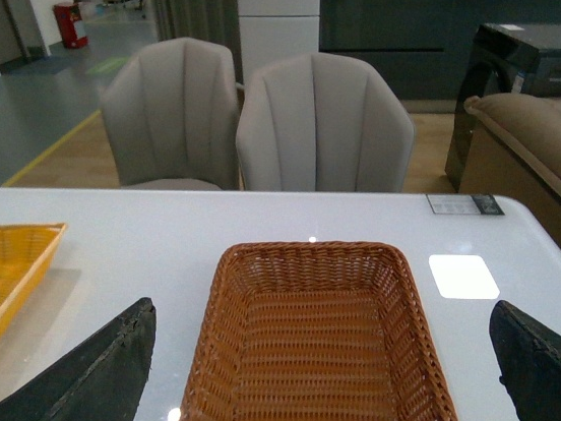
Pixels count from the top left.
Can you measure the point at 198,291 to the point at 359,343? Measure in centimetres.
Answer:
23.9cm
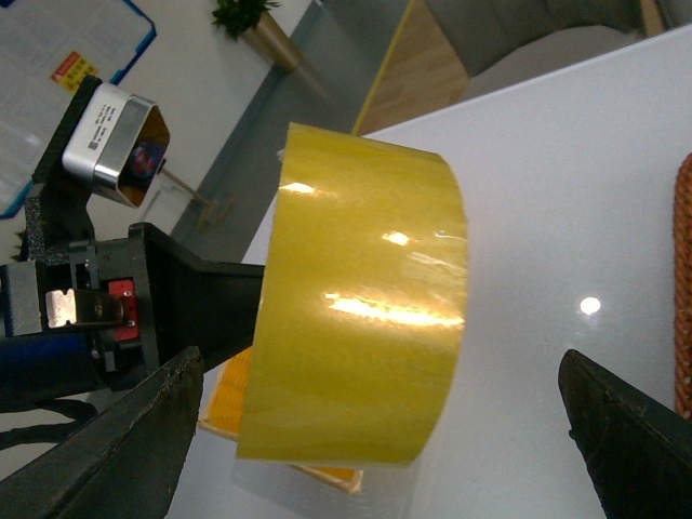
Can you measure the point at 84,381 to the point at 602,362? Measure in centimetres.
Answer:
39.1cm
